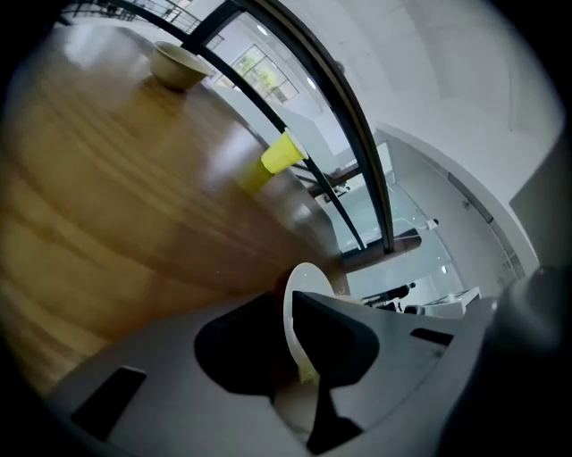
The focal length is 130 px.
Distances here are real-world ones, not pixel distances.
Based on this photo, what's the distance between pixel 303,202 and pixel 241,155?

20.2 centimeters.

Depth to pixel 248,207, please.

16.4 centimeters.

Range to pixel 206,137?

14.9 centimeters.

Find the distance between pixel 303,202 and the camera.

35.5 centimeters.

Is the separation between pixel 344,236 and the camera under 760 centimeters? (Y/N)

Y.

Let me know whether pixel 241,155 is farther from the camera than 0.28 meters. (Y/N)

N.

